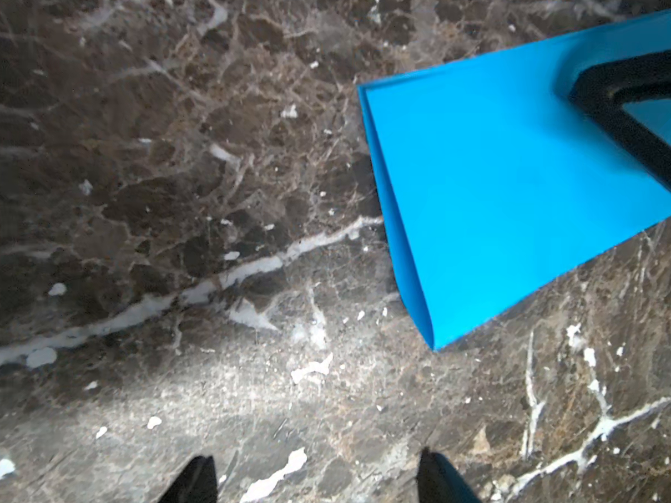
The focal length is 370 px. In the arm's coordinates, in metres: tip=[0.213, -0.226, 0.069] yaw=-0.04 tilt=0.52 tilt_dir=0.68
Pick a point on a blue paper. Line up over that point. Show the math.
Blue paper: pixel (511, 191)
Spot straight below the gripper: (256, 380)
Offset right in the image ≈ 0.122 m
Offset up in the image ≈ 0.069 m
Image right, in the arm's axes = (cos(yaw), sin(yaw)) = (cos(-0.04), sin(-0.04)) = (0.999, -0.040)
Image up, in the arm's axes = (-sin(yaw), cos(yaw)) = (0.040, 0.999)
Move = offset right · image right + offset up · image up = 0.122 · (0.999, -0.040) + 0.069 · (0.040, 0.999) = (0.125, 0.064) m
Target = tip + move = (0.213, -0.226) + (0.125, 0.064) = (0.338, -0.162) m
Length of the move = √(0.125² + 0.064²) = 0.140 m
Lined up before the move (within 0.02 m)? 0.140 ≥ 0.02, so no
